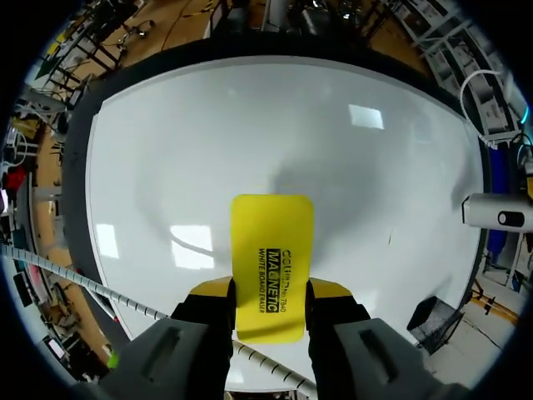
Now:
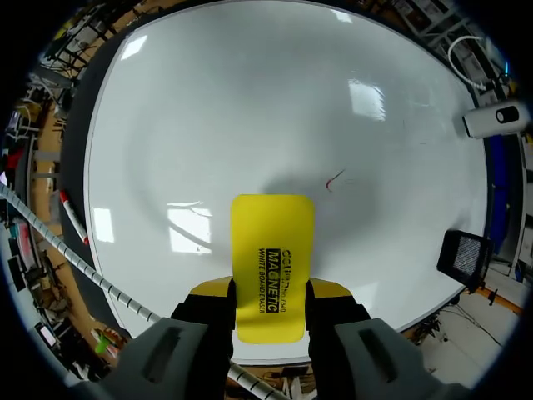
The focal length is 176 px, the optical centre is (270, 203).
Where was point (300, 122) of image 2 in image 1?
hidden
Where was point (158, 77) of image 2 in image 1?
[140, 204]
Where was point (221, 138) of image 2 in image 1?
hidden
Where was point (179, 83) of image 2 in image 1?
[163, 221]
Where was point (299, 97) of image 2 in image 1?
hidden
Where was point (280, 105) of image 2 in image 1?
hidden
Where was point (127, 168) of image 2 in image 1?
[142, 287]
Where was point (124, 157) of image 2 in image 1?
[136, 277]
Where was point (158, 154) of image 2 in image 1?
[167, 286]
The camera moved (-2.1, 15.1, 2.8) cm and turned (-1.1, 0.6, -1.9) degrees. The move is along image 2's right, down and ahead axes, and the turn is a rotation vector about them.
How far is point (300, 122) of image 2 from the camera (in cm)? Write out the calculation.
Match in image 1: hidden, so can't triangulate
Estimated depth: about 15.7 cm
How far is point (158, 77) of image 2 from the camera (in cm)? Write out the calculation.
Match in image 1: (140, 204)
Lens distortion: too large to triangulate
Estimated depth: about 14.4 cm
